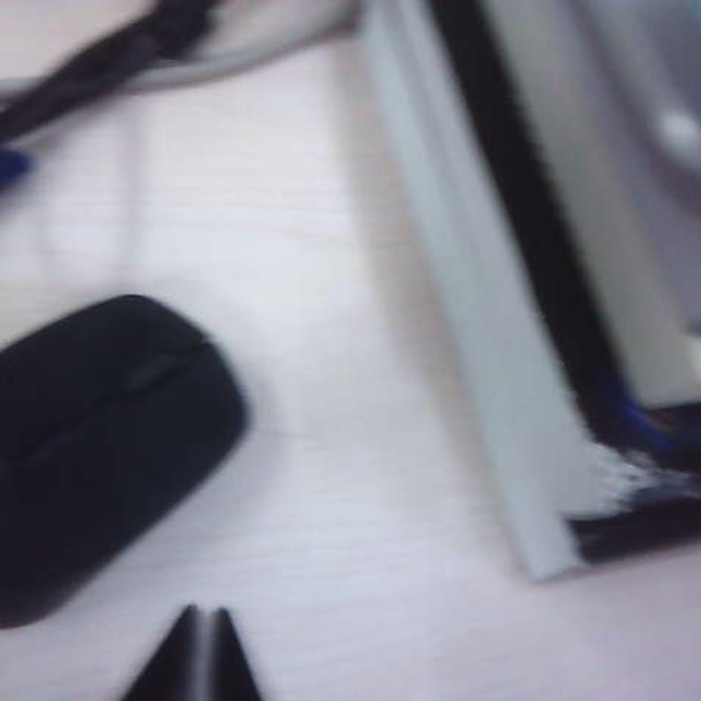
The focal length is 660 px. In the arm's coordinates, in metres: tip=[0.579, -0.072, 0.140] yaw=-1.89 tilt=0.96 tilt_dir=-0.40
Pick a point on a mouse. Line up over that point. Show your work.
Mouse: at (63, 453)
Where the gripper would land: (191, 642)
Offset right in the picture ≈ -0.034 m
Offset up in the picture ≈ 0.039 m
Picture right, in the arm's axes = (cos(yaw), sin(yaw)) = (cos(-1.89), sin(-1.89)) = (-0.314, -0.949)
Picture up, in the arm's axes = (-sin(yaw), cos(yaw)) = (0.949, -0.314)
Move = offset right * picture right + offset up * picture up = -0.034 * (-0.314, -0.949) + 0.039 * (0.949, -0.314) = (0.048, 0.020) m
Goal = tip + move = (0.579, -0.072) + (0.048, 0.020) = (0.627, -0.052) m
Distance to move = sqrt(0.048^2 + 0.020^2) = 0.052 m
Already lined up (within 0.02 m)? 0.052 >= 0.02, so no
